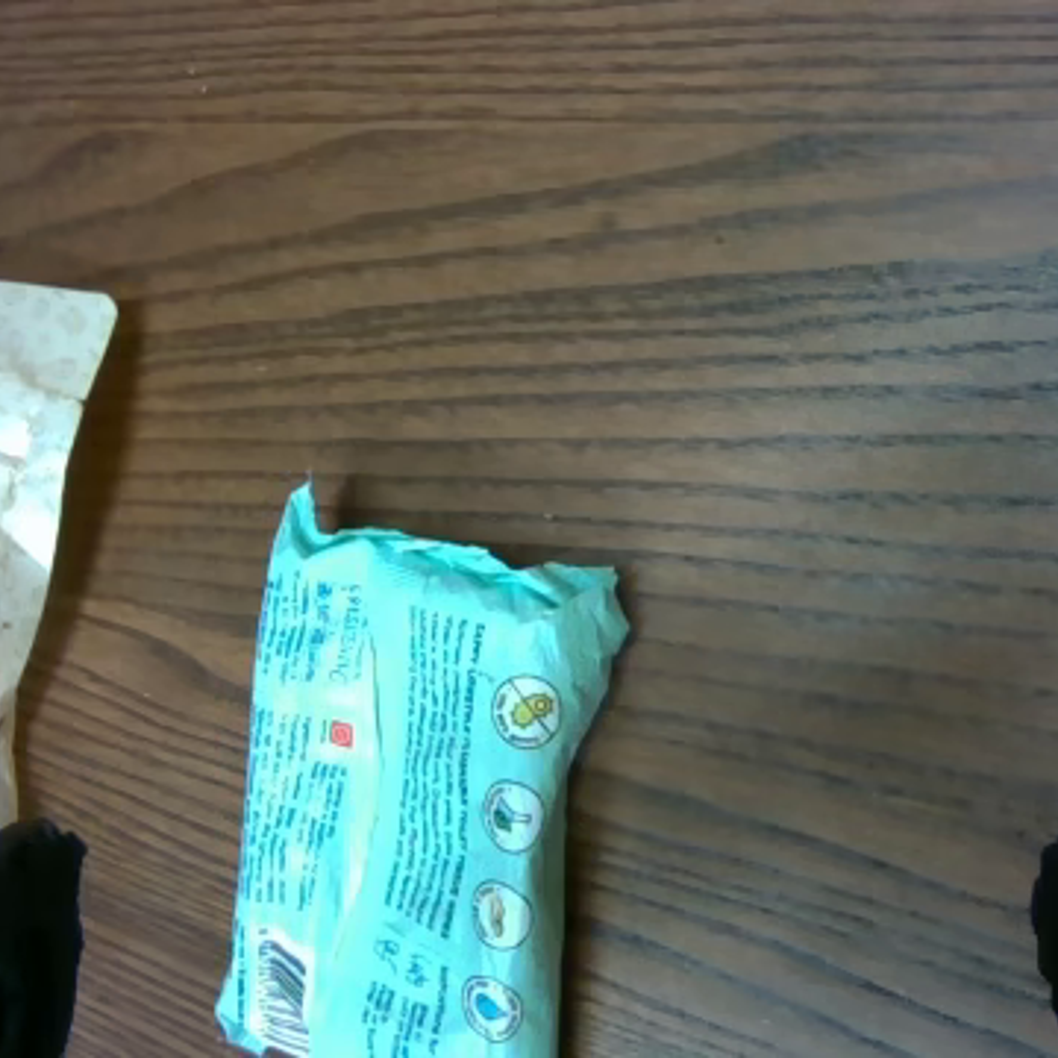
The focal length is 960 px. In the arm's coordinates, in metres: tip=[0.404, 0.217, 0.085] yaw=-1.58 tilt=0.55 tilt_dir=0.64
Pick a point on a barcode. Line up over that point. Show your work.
Barcode: pixel (280, 971)
Going straight down, the gripper lands at: (751, 711)
Offset right in the picture ≈ -0.091 m
Offset up in the picture ≈ -0.056 m
Picture right, in the arm's axes = (cos(yaw), sin(yaw)) = (cos(-1.58), sin(-1.58)) = (-0.009, -1.000)
Picture up, in the arm's axes = (-sin(yaw), cos(yaw)) = (1.000, -0.009)
Move = offset right × picture right + offset up × picture up = -0.091 × (-0.009, -1.000) + (-0.056) × (1.000, -0.009) = (-0.055, 0.092) m
New position = tip + move = (0.404, 0.217) + (-0.055, 0.092) = (0.349, 0.309) m
Length of the move = √((-0.055)² + 0.092²) = 0.107 m
Lined up to begin with (within 0.02 m)? 0.107 ≥ 0.02, so no
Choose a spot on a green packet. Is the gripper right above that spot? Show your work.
Green packet: pixel (430, 671)
Going straight down, the gripper lands at: (751, 711)
Offset right in the picture ≈ -0.054 m
Offset up in the picture ≈ 0.008 m
Picture right, in the arm's axes = (cos(yaw), sin(yaw)) = (cos(-1.58), sin(-1.58)) = (-0.009, -1.000)
Picture up, in the arm's axes = (-sin(yaw), cos(yaw)) = (1.000, -0.009)
Move = offset right × picture right + offset up × picture up = -0.054 × (-0.009, -1.000) + 0.008 × (1.000, -0.009) = (0.008, 0.054) m
New position = tip + move = (0.404, 0.217) + (0.008, 0.054) = (0.412, 0.271) m
Length of the move = √(0.008² + 0.054²) = 0.055 m
Lined up (within 0.02 m)? 0.055 ≥ 0.02, so no
